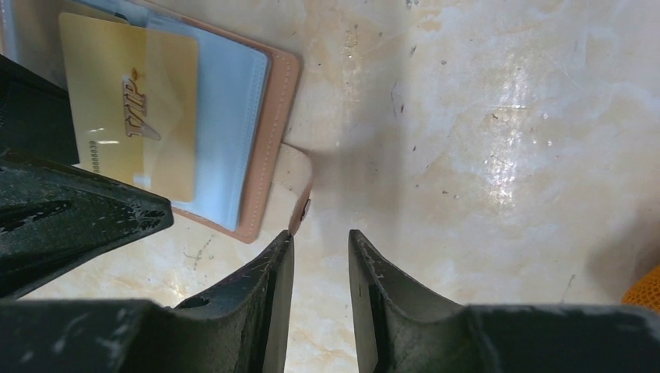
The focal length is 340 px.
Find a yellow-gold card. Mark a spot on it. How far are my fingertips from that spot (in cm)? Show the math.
Where the fingertips would meet: at (321, 235), depth: about 14.9 cm
Yellow-gold card: at (129, 62), depth: about 14.8 cm
Ahead = object depth - fingertip depth = 14.8 - 14.9 = -0.1 cm
Right of the fingertips: about -8.5 cm
Down from the fingertips: about -7.7 cm
Total distance = sqrt(ahead^2 + right^2 + down^2) = sqrt((-0.1)^2 + (-8.5)^2 + (-7.7)^2) = 11.5 cm
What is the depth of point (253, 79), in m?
0.15
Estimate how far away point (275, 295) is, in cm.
8.3
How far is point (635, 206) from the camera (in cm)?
13.7
